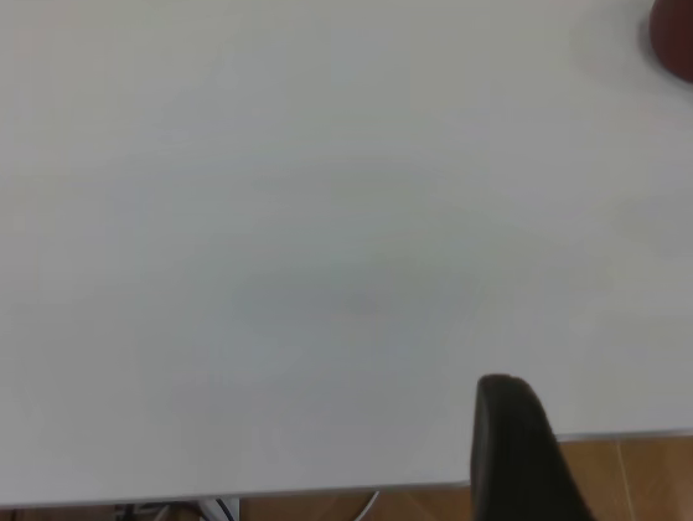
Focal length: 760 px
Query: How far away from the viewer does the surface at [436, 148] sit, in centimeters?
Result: Roughly 53.0 centimeters.
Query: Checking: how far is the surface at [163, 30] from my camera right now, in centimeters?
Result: Its depth is about 57.8 centimeters.
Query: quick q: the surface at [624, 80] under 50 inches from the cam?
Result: yes
